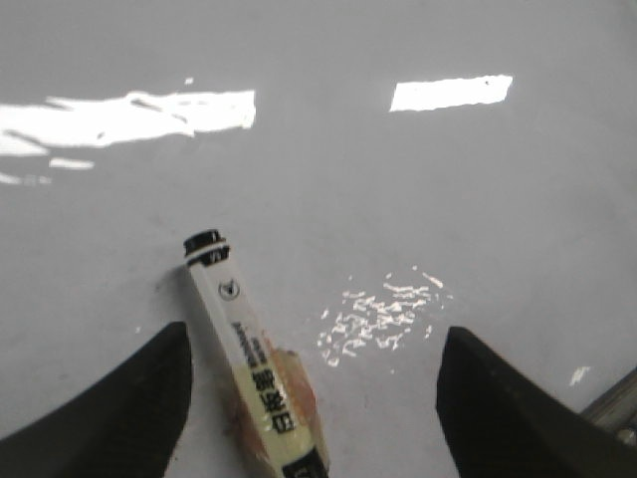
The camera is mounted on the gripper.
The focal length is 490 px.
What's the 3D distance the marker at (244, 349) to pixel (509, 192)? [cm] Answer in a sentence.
The estimated distance from pixel (509, 192) to the marker at (244, 349) is 19.9 cm.
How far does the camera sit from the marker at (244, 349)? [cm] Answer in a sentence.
Looking through the camera, the marker at (244, 349) is about 16.1 cm away.
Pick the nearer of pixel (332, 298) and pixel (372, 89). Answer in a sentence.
In the comparison between pixel (332, 298) and pixel (372, 89), the closer to the camera is pixel (332, 298).
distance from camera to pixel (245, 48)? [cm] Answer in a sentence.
Pixel (245, 48) sits 22.0 cm from the camera.
